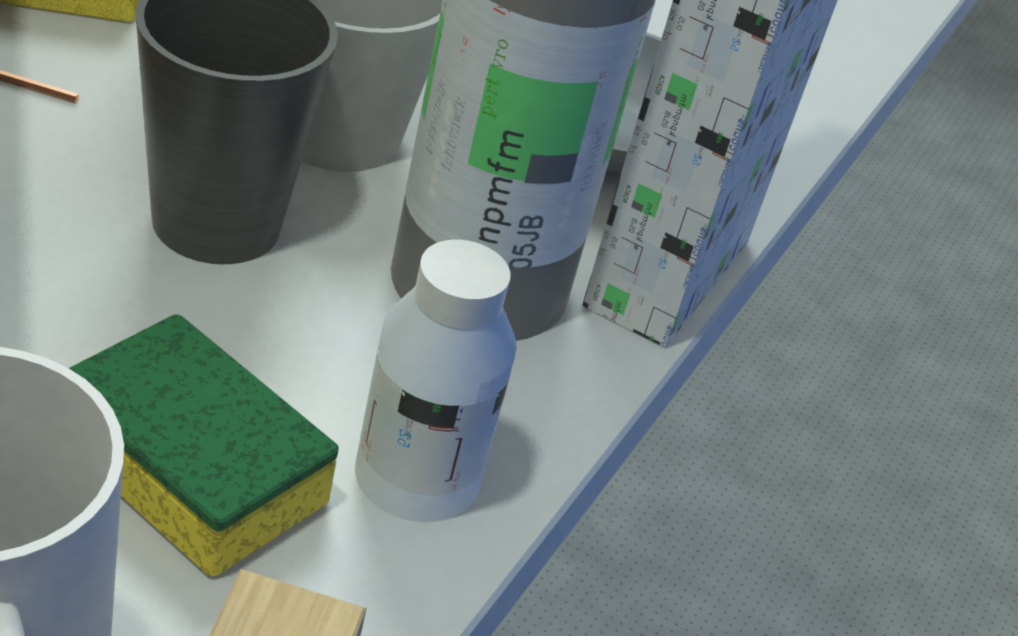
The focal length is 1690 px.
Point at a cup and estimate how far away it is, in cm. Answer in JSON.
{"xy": [228, 121], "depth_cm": 63.0}
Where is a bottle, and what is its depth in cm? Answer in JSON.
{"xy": [437, 385], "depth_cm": 56.1}
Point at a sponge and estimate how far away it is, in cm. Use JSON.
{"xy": [208, 444], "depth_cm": 57.2}
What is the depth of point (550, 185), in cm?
63.5
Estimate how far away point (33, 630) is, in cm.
44.8
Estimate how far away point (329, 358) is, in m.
0.66
